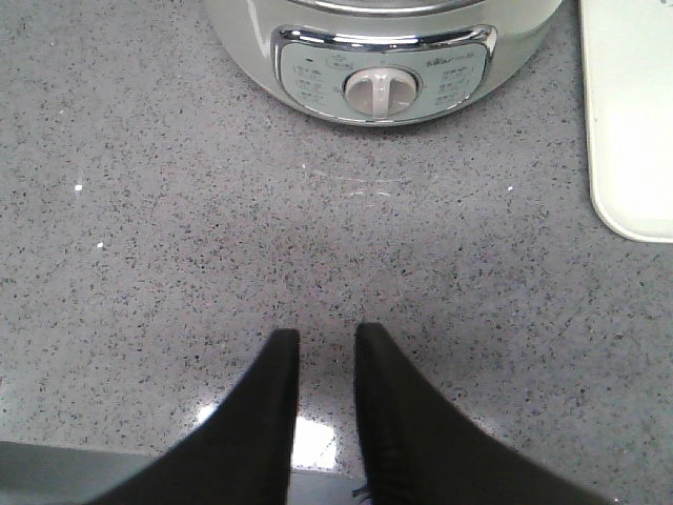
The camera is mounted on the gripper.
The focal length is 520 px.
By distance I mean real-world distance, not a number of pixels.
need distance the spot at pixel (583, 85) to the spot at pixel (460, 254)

15.4cm

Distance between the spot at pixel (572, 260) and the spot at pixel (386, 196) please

12.8cm

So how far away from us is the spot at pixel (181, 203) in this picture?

37.1cm

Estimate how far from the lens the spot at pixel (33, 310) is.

35.8cm

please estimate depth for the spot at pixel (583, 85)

37.4cm

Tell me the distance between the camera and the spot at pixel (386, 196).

36.2cm

